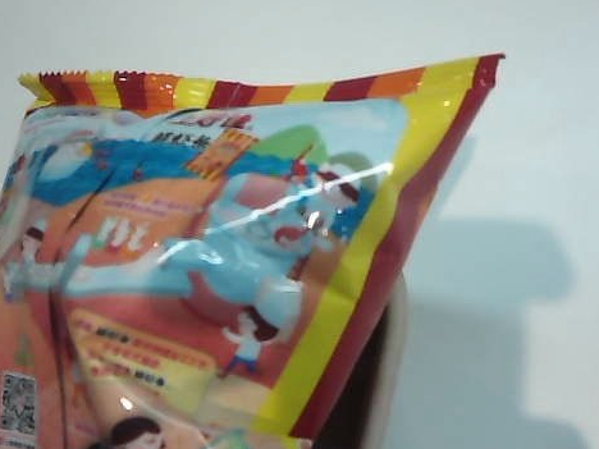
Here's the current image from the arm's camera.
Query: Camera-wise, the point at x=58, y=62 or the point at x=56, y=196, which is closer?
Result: point at x=56, y=196
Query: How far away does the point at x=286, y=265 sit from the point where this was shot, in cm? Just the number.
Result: 10.9
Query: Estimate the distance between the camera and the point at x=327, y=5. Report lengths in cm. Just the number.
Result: 24.2
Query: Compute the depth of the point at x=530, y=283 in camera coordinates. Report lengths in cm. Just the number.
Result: 18.2
